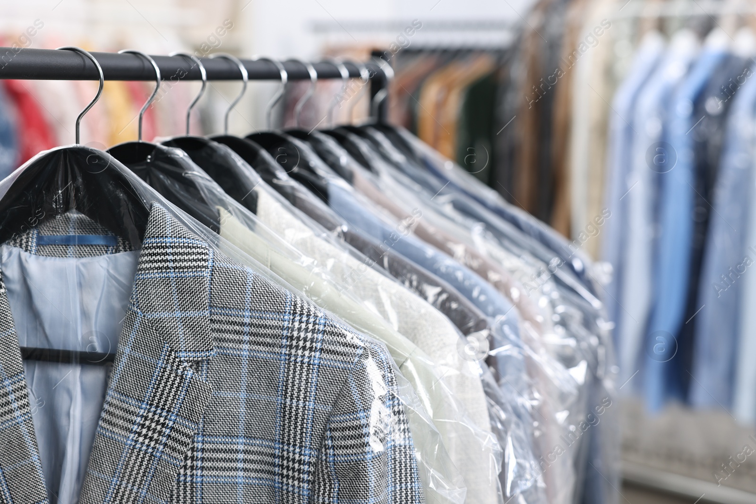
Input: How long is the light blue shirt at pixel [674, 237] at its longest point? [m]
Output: Along its longest axis, the light blue shirt at pixel [674, 237] measures 0.75 m.
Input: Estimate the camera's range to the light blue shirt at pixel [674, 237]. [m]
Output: The light blue shirt at pixel [674, 237] sits 1.98 m from the camera.
